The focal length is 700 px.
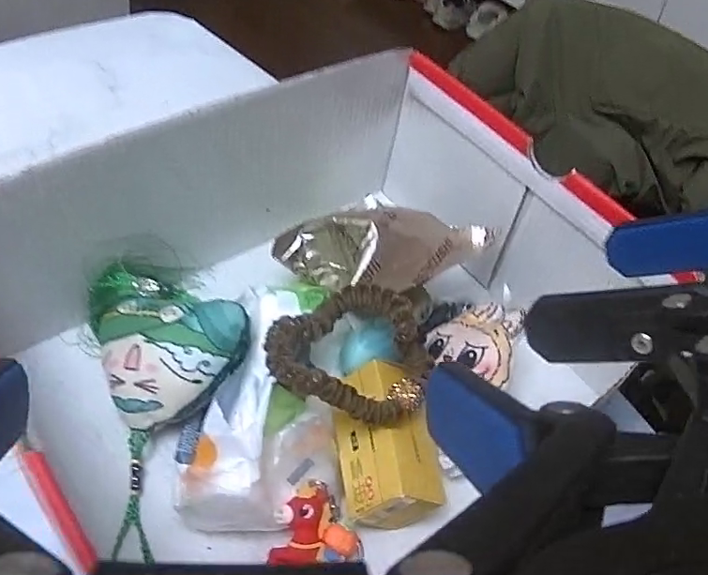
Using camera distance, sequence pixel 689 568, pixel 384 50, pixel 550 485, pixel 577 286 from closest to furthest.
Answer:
1. pixel 689 568
2. pixel 550 485
3. pixel 577 286
4. pixel 384 50

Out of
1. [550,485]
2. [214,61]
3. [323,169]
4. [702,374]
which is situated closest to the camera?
[550,485]

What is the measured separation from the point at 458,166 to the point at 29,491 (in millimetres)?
286

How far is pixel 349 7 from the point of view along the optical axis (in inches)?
87.52

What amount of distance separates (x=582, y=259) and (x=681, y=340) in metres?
0.214

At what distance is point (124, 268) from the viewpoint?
13.30 inches

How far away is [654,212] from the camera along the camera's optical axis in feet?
2.381

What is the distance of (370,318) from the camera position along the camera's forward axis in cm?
34.1

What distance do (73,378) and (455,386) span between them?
251 mm

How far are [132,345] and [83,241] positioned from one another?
5.7 centimetres

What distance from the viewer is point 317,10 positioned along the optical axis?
2.181m

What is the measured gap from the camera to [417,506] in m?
0.294

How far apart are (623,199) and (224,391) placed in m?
0.563

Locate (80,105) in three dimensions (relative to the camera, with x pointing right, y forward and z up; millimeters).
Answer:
(-200, 474, 133)

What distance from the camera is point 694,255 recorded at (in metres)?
0.192

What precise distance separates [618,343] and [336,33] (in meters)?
2.101

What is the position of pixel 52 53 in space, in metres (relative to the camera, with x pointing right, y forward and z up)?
(-0.245, 0.514, 0.190)

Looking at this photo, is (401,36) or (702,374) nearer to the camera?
(702,374)

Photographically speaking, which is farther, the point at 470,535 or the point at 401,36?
the point at 401,36

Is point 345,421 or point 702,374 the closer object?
point 702,374

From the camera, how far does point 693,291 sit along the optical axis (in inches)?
5.94

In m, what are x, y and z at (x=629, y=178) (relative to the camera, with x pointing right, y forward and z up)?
(0.294, 0.693, 0.106)

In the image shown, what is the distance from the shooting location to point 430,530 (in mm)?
310
